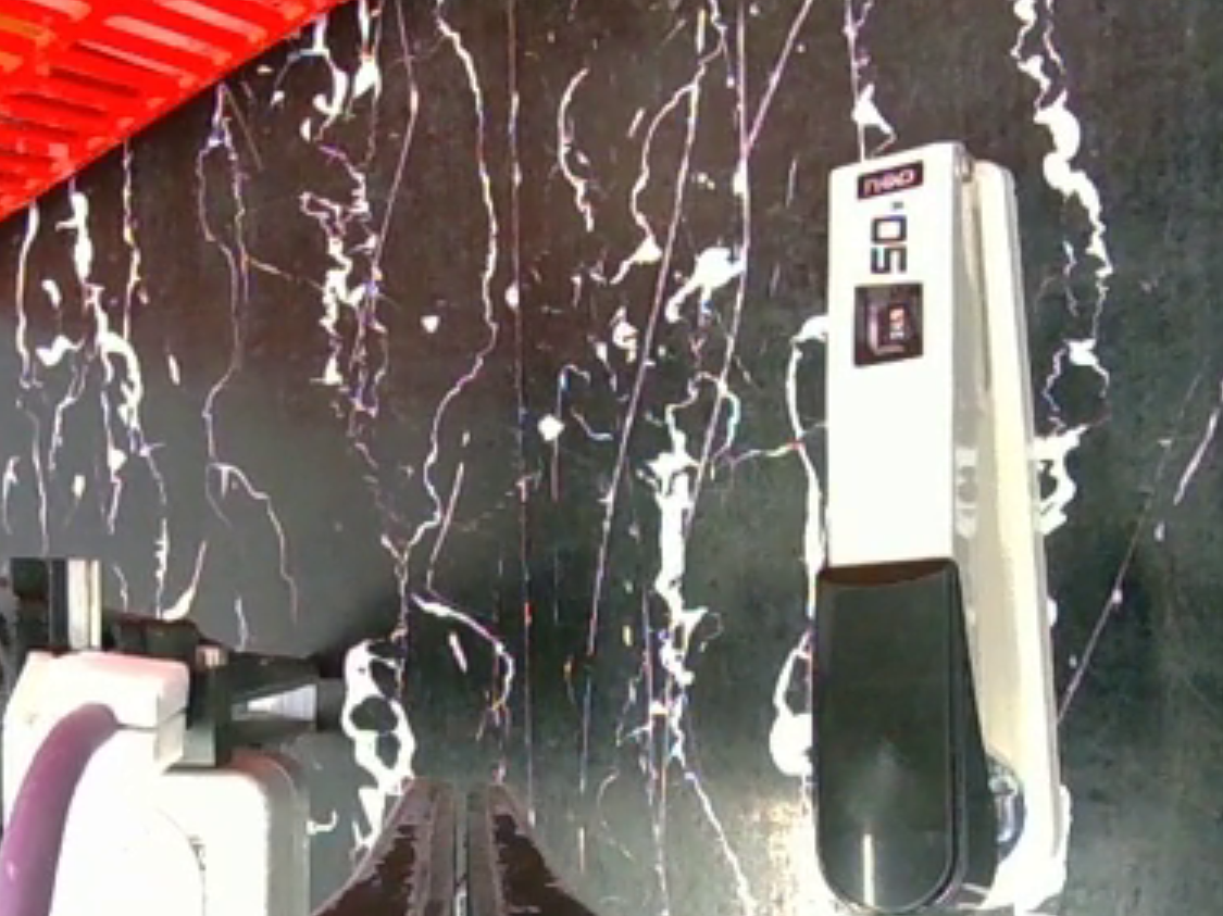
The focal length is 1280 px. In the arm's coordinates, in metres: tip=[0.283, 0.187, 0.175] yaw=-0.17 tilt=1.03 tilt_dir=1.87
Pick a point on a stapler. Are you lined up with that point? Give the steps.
Stapler: pixel (940, 800)
Where the gripper would land if lowered vertically: (812, 755)
Error right in the image: about 0.023 m
Error up in the image: about -0.007 m
Image right, in the arm's axes = (cos(yaw), sin(yaw)) = (cos(-0.17), sin(-0.17)) = (0.986, -0.169)
Image up, in the arm's axes = (-sin(yaw), cos(yaw)) = (0.169, 0.986)
Move = error right * image right + error up * image up = 0.023 * (0.986, -0.169) + (-0.007) * (0.169, 0.986) = (0.021, -0.011) m
Target = tip + move = (0.283, 0.187) + (0.021, -0.011) = (0.304, 0.176) m
Distance to move = sqrt(0.021^2 + (-0.011)^2) = 0.024 m
Lined up (within 0.02 m)? 0.024 >= 0.02, so no
